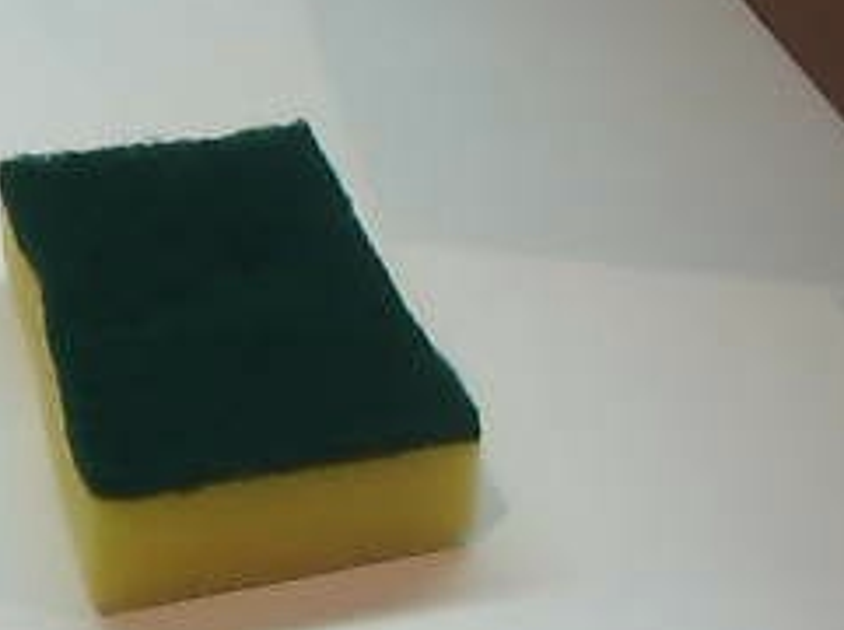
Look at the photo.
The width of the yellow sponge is 6.9 cm.
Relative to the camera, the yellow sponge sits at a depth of 28.2 cm.
